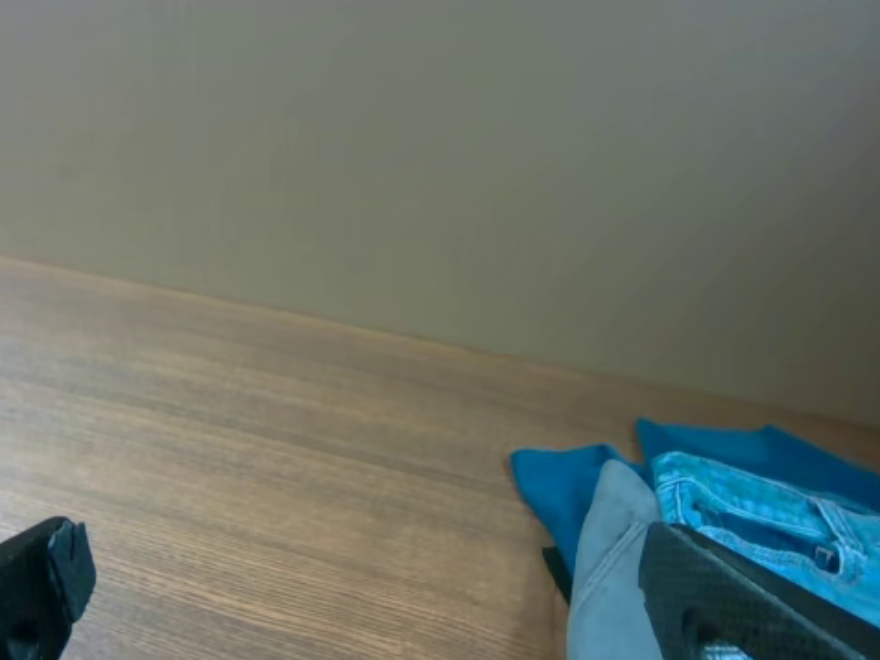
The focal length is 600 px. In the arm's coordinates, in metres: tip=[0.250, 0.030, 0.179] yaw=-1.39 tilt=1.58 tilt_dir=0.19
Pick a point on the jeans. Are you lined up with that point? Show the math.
Jeans: pixel (879, 563)
Going straight down, the gripper lands: below the picture
Offset right in the picture ≈ 0.318 m
Offset up in the picture ≈ 0.191 m
Picture right, in the arm's axes = (cos(yaw), sin(yaw)) = (cos(-1.39), sin(-1.39)) = (0.180, -0.984)
Picture up, in the arm's axes = (-sin(yaw), cos(yaw)) = (0.984, 0.180)
Move = offset right × picture right + offset up × picture up = 0.318 × (0.180, -0.984) + 0.191 × (0.984, 0.180) = (0.245, -0.279) m
Target = tip + move = (0.250, 0.030) + (0.245, -0.279) = (0.495, -0.249) m
Distance to move = √(0.245² + (-0.279)²) = 0.371 m
Lined up (within 0.02 m)? 0.371 ≥ 0.02, so no
